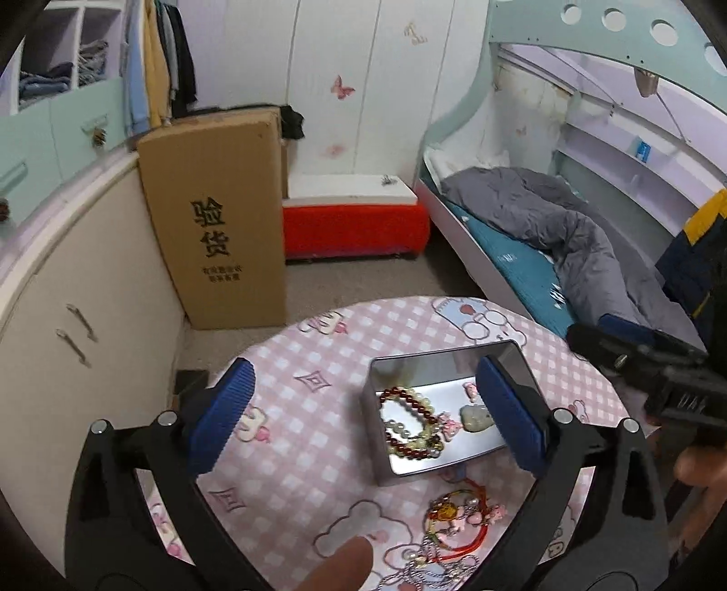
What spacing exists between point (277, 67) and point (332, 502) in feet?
4.962

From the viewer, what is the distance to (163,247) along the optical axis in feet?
2.542

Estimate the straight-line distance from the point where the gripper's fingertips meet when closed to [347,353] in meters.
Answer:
0.161

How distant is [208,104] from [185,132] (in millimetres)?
629

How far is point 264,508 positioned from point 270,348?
0.162 metres

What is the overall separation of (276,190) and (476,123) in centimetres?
130.5

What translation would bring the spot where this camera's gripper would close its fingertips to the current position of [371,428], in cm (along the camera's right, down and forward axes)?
(0.5, 8.2, 7.2)

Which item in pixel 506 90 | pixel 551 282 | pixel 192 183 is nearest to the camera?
pixel 192 183

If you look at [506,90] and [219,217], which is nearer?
[219,217]

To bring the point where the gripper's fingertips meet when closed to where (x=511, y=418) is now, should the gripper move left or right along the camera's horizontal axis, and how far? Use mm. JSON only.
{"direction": "right", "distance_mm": 48}

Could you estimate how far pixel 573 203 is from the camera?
117.2cm

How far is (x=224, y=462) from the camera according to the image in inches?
7.10

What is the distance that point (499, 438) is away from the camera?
22.1 cm

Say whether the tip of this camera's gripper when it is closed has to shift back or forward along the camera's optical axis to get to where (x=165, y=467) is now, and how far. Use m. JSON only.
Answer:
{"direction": "back", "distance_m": 0.087}

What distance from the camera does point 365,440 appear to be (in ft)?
0.715

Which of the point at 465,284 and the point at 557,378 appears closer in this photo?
the point at 557,378

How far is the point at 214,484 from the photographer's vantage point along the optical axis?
0.162m

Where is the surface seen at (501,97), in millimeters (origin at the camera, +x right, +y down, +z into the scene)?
(830, -1117, 1294)

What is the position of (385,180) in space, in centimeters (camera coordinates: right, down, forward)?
(10.8, -54.7, 146.1)

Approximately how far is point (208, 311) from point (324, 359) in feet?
3.091

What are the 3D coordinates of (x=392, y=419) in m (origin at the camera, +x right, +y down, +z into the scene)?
(0.024, 0.125, 0.231)

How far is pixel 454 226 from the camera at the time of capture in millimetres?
1246

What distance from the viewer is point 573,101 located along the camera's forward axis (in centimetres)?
127.4

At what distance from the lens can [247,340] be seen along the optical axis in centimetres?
108.6

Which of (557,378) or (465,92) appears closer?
(557,378)

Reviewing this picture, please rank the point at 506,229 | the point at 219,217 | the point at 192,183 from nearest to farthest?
the point at 192,183 < the point at 219,217 < the point at 506,229

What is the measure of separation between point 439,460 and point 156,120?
1137 millimetres
